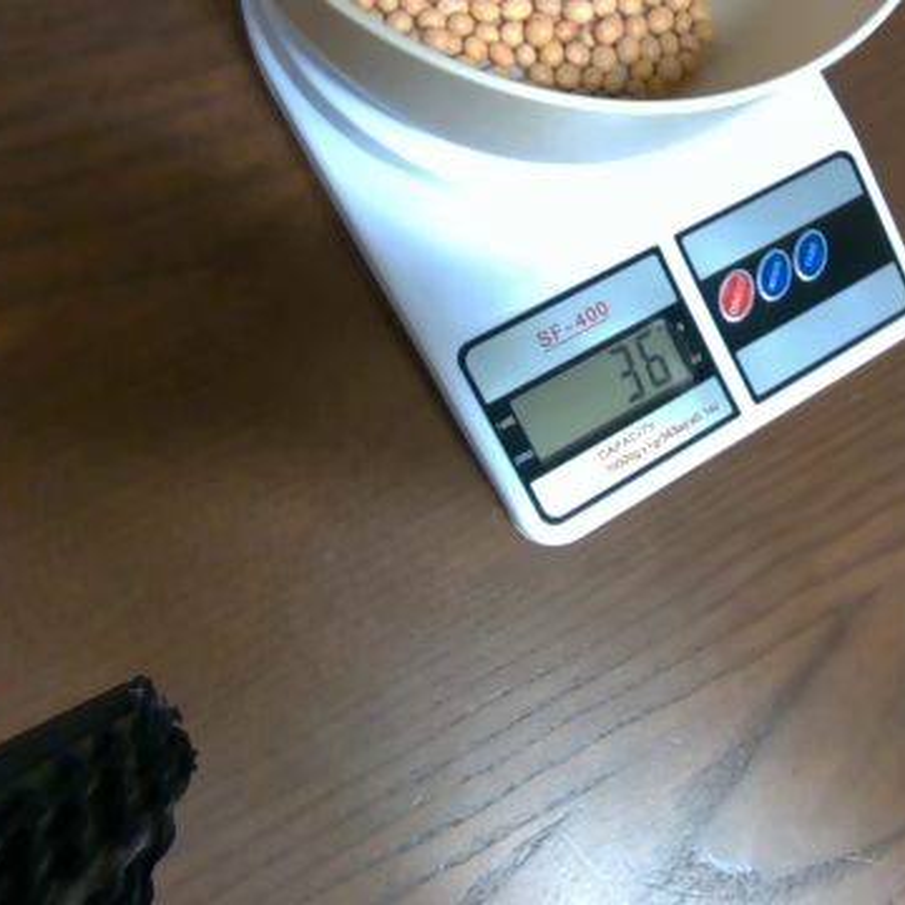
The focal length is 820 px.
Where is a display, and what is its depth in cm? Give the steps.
Location: (634, 373)
Endpoints: (523, 430), (677, 349)
Size in the image = √((677 - 523)² + (430 - 349)²) = 174 px
Physical size ≈ 5.1 cm
Distance from the camera = focal length · physical size / size in the image = 820 · 5.1 / 174 = 24.0 cm
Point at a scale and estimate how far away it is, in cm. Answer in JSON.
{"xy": [639, 297], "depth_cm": 23.2}
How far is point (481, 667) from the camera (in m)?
0.229
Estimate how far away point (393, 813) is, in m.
0.219
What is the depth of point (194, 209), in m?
0.224
